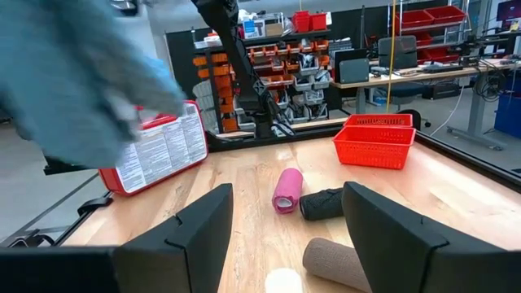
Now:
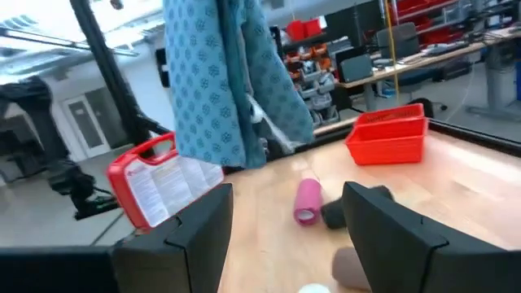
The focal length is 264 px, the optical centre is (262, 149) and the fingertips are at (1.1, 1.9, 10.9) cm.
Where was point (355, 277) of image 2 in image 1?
[327, 269]
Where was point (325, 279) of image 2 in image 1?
[296, 266]
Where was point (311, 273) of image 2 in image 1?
[283, 259]
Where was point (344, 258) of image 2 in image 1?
[318, 248]
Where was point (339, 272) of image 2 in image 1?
[310, 261]
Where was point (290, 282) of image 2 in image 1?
[260, 264]
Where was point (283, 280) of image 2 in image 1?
[254, 262]
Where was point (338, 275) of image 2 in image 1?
[308, 264]
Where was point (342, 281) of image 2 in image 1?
[311, 270]
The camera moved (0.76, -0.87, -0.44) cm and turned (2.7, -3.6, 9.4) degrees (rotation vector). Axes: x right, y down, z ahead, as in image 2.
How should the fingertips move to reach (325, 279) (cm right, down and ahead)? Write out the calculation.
Match in image 1: (296, 266)
Lens distortion: small
With the camera's turn undone = (296, 266) rotated by (-2.7, 3.6, -9.4) degrees = (334, 274)
Disparity in x = 334 - 325 = 9 px, too small to triangulate
Depth by eye: about 31.5 cm
Right of the camera = (x - centre x) * depth / focal length = (325 - 262) * 31.5 / 264 = 7.5 cm
Down from the camera = (y - centre y) * depth / focal length = (279 - 149) * 31.5 / 264 = 15.5 cm
From the fingertips = (right, down, depth) - fingertips = (7.5, 15.5, 31.5) - (1.1, 1.9, 10.9) = (6.4, 13.6, 20.6) cm
Between the fingers? no
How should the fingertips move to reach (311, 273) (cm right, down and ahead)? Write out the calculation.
Match in image 1: (283, 259)
Lens distortion: small
With the camera's turn undone = (283, 259) rotated by (-2.7, 3.6, -9.4) degrees = (320, 268)
Disparity in x = 320 - 311 = 9 px, too small to triangulate
Depth by eye: about 32.9 cm
Right of the camera = (x - centre x) * depth / focal length = (311 - 262) * 32.9 / 264 = 6.1 cm
Down from the camera = (y - centre y) * depth / focal length = (273 - 149) * 32.9 / 264 = 15.5 cm
From the fingertips = (right, down, depth) - fingertips = (6.1, 15.5, 32.9) - (1.1, 1.9, 10.9) = (5.0, 13.6, 22.0) cm
Between the fingers? no
